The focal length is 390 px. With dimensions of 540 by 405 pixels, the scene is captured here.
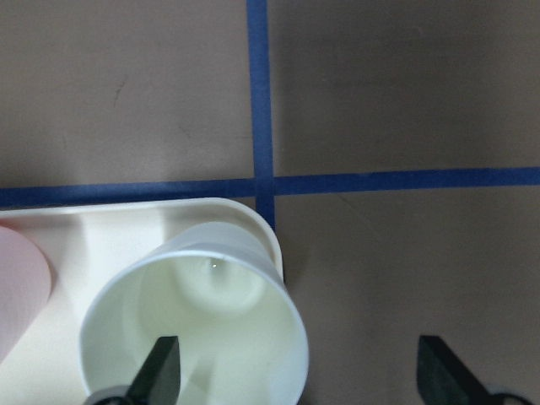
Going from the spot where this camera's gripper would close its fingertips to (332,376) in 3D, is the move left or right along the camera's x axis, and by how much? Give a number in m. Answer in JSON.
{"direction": "right", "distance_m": 0.023}

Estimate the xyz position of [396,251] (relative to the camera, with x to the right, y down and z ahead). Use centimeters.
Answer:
(6.8, 2.6, 21.4)

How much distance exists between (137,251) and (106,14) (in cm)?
11.7

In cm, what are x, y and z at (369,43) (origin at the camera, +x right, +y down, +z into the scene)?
(4.7, -7.9, 19.1)

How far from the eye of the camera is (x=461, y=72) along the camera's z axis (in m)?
0.196

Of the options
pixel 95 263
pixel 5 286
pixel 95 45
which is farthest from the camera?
pixel 95 263

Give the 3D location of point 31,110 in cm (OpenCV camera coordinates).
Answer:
(-11.8, -4.6, 19.2)

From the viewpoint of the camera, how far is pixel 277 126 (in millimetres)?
198

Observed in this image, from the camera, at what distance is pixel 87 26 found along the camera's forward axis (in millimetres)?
185

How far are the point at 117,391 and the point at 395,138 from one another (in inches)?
6.64

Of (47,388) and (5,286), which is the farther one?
(47,388)

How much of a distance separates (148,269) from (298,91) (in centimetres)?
11.7

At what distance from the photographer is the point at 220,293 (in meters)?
0.214

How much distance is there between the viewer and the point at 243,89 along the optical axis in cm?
19.3

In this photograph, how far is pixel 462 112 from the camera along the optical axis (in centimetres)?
20.0

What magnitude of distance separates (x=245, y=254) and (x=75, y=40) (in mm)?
132

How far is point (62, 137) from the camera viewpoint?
19.5 centimetres

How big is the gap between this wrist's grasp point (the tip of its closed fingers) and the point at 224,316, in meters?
0.067

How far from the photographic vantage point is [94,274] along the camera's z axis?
209 millimetres

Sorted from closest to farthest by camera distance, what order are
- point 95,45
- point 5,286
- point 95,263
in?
point 5,286
point 95,45
point 95,263

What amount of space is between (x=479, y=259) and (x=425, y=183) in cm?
5.5

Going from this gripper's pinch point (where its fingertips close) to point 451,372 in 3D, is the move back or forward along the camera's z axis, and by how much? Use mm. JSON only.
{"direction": "back", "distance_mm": 42}

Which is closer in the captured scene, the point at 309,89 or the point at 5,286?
the point at 5,286

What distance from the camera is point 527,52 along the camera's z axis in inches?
7.67

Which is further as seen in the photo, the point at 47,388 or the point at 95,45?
the point at 47,388

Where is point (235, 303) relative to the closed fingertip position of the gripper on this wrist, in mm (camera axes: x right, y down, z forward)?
(-32, -3, 55)

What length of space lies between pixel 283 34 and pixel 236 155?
63mm
